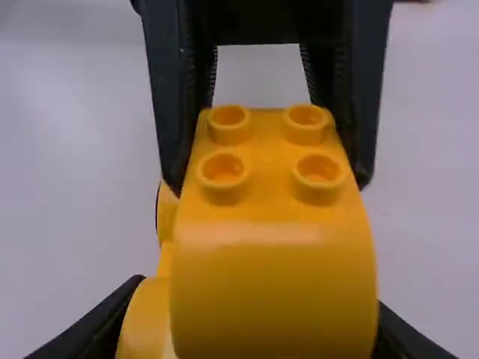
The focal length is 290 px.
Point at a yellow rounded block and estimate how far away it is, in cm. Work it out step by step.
Position in the image: (273, 274)
Endpoints: (174, 231), (369, 231)
Size in the image = 369 − 174 = 195 px
True size ≈ 3.4 cm
Depth = focal length × true size / size in the image = 290 × 3.4 / 195 = 5.1 cm
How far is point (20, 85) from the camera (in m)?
0.20
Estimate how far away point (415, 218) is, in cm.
13.1
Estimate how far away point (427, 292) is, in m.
0.11
